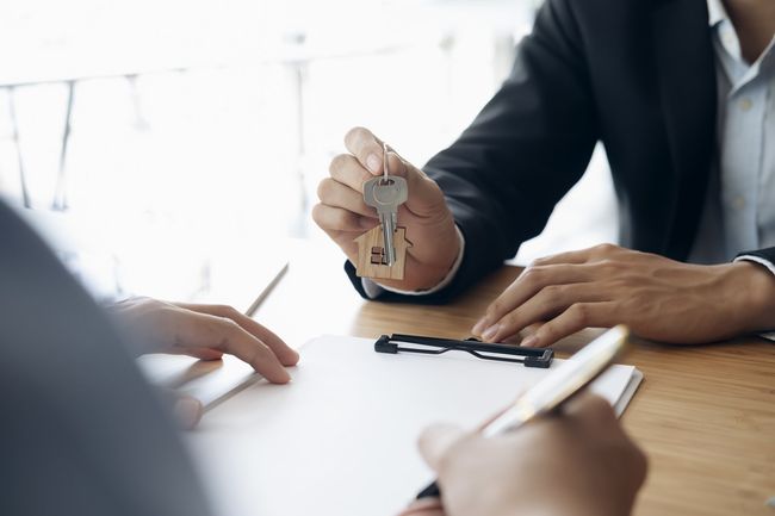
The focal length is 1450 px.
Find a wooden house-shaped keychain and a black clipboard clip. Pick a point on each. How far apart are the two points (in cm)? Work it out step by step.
Wooden house-shaped keychain: pixel (377, 255), depth ≈ 91.7 cm
Black clipboard clip: pixel (465, 346), depth ≈ 85.8 cm
Gap in the image plane ≈ 7.5 cm
Depth gap = 91.7 − 85.8 = 5.9 cm
Total distance = √(gap in the image plane² + depth gap²) = √(7.5² + 5.9²) = 9.5 cm
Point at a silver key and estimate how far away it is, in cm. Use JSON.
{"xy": [386, 204], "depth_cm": 90.7}
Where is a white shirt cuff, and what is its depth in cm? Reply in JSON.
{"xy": [444, 283], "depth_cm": 97.1}
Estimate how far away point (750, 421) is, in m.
0.773
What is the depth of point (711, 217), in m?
1.214
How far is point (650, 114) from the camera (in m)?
1.182
